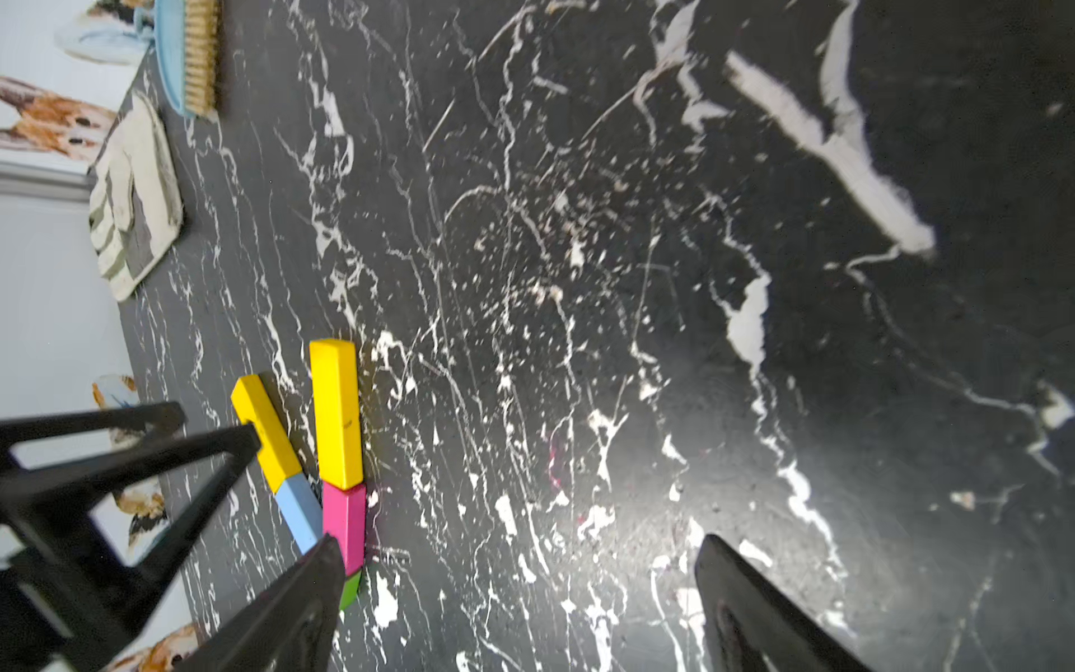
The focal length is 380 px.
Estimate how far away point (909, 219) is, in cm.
10.7
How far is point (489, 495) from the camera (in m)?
0.20
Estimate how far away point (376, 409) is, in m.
0.24
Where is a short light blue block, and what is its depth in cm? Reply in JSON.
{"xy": [297, 500], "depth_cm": 28.7}
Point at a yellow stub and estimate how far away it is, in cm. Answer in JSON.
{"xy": [333, 367], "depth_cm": 23.8}
